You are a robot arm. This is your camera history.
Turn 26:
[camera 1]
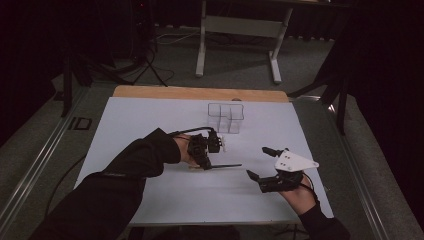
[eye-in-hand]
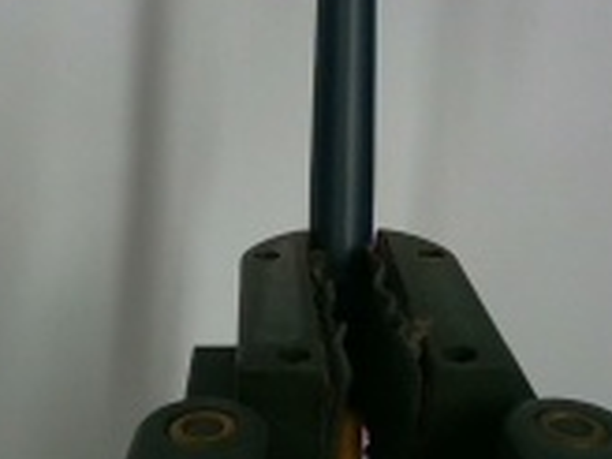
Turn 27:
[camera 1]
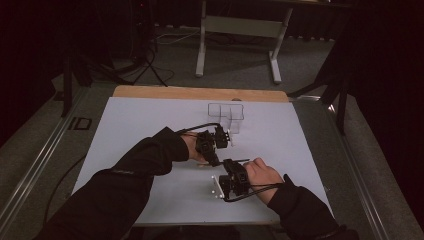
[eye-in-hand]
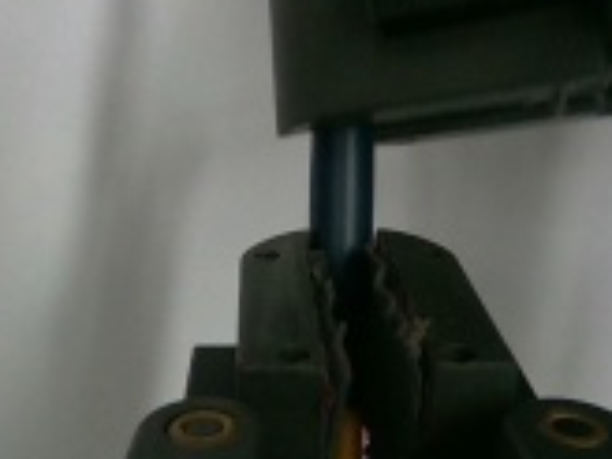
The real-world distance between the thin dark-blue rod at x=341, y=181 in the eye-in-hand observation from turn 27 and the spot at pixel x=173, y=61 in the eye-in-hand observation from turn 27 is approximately 11.1 centimetres.
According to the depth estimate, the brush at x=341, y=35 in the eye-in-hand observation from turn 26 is 9.5 centimetres from the camera.
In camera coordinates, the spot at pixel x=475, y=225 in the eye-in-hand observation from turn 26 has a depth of 19.3 centimetres.
